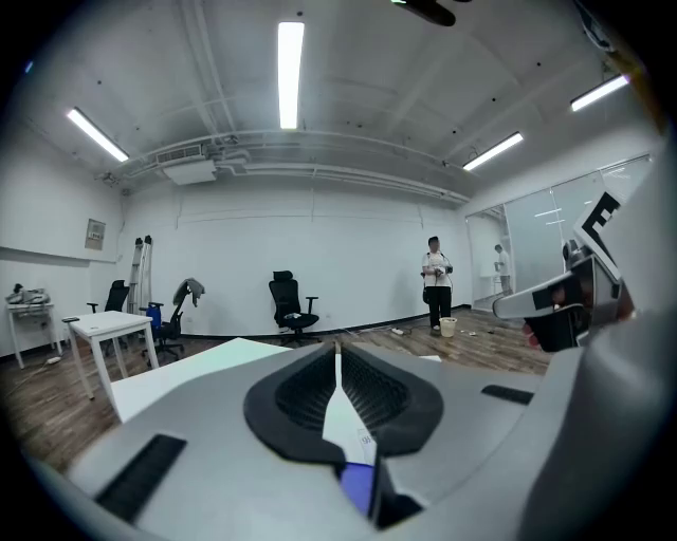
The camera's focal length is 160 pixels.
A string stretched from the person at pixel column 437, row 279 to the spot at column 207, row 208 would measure 13.7 feet.
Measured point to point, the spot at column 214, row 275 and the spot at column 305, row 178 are 7.8 feet apart.
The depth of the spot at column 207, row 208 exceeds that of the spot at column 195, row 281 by 1.8 feet.
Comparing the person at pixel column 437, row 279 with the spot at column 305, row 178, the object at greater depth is the spot at column 305, row 178.
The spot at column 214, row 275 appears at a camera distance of 7.5 feet.
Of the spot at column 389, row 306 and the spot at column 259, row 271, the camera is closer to the spot at column 259, row 271.
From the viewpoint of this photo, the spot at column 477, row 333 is 6.6 feet away.
